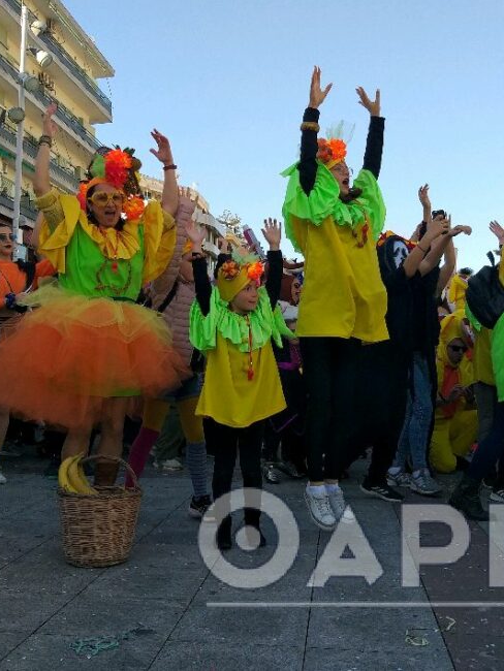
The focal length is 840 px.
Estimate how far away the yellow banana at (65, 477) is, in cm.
423.4
